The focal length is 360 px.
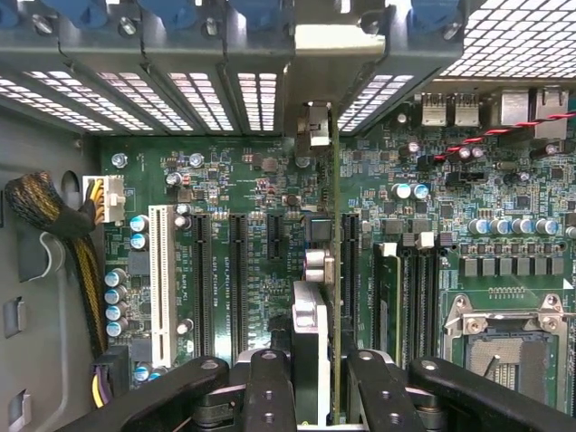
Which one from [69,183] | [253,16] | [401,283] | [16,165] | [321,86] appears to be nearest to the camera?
[253,16]

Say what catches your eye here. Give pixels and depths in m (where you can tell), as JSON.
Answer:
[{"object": "seated memory stick", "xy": [389, 299], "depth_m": 0.185}, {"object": "CPU socket", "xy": [506, 351], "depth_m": 0.207}, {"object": "gpu", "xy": [316, 334]}]

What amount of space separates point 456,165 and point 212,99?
0.476 ft

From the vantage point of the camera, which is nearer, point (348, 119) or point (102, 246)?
point (348, 119)

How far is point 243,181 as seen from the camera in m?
0.199

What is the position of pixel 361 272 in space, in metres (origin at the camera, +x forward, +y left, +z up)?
(0.203, -0.042, -0.032)

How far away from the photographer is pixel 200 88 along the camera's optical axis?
11.6cm

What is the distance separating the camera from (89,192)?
6.47 inches

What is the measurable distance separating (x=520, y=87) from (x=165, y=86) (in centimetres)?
16.7

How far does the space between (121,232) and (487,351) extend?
0.726 ft

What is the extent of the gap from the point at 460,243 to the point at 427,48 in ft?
0.472

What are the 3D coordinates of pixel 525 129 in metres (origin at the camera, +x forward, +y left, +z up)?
(0.181, -0.121, 0.044)

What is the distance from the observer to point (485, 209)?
0.676 feet

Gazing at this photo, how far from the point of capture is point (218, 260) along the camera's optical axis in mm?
199

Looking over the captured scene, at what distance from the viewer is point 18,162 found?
0.141 metres

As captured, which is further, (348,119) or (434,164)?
(434,164)

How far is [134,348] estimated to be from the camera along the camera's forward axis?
0.195 meters

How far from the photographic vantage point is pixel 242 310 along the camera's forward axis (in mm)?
200
